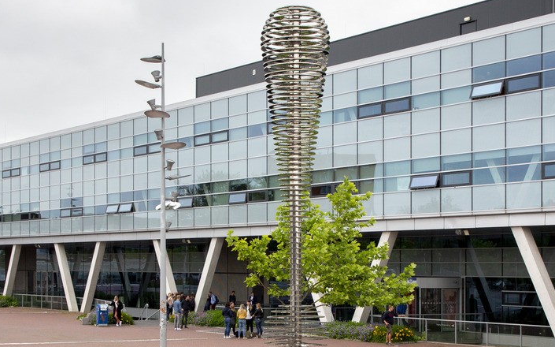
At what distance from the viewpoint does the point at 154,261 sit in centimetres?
5231

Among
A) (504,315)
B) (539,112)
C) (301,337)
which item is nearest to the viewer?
(301,337)

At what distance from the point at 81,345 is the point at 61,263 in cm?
2392

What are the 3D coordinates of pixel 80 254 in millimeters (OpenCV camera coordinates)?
(-14359, 5878, 59166)

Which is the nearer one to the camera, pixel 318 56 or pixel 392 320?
pixel 318 56

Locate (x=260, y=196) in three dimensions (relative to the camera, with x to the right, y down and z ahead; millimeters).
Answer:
(-830, 1112, 39031)

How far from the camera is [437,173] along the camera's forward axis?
31897mm

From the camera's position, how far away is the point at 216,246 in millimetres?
42236

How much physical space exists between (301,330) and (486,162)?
19400 millimetres

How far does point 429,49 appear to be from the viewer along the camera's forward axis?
32792mm

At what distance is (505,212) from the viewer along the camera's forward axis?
2941 centimetres

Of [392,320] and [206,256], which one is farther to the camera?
[206,256]

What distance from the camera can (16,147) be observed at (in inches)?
2329

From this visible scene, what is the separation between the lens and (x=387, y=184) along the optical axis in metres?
33.8

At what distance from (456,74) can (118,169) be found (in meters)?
24.3

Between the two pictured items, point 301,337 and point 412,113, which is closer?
point 301,337

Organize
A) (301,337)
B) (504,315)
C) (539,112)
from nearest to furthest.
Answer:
(301,337) → (539,112) → (504,315)

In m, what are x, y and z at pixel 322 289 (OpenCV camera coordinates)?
(1.71, 4.40, 31.11)

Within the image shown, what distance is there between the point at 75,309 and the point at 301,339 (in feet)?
143

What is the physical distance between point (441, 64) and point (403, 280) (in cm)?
851

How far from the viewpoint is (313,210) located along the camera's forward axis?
32.7 m

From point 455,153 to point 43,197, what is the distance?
33822mm

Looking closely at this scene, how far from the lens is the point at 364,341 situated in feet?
105
